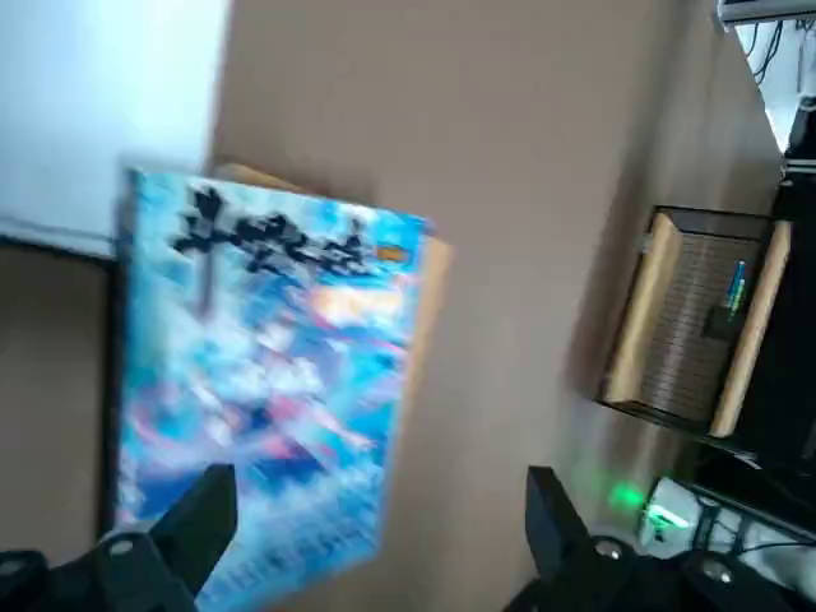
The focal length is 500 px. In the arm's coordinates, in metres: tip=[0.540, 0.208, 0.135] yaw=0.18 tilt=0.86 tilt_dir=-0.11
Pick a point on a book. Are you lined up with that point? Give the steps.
Book: at (269, 384)
Going straight down, the gripper lands at: (231, 378)
Offset right in the image: about 0.017 m
Offset up in the image: about -0.010 m
Image right, in the arm's axes = (cos(yaw), sin(yaw)) = (cos(0.18), sin(0.18)) = (0.984, 0.179)
Image up, in the arm's axes = (-sin(yaw), cos(yaw)) = (-0.179, 0.984)
Move = offset right * image right + offset up * image up = 0.017 * (0.984, 0.179) + (-0.010) * (-0.179, 0.984) = (0.019, -0.007) m
New position = tip + move = (0.540, 0.208) + (0.019, -0.007) = (0.559, 0.201) m
Length of the move = sqrt(0.019^2 + (-0.007)^2) = 0.02025 m
Lined up (within 0.02 m)? 0.02025 >= 0.02, so no
